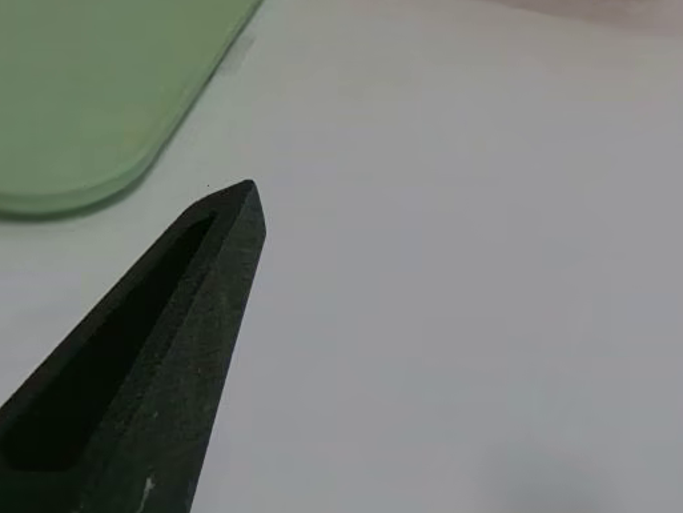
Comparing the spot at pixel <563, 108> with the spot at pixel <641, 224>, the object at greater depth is the spot at pixel <563, 108>.
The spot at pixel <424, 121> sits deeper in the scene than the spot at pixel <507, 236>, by 47 mm.
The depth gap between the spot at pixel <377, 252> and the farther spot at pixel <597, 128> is 67 mm.
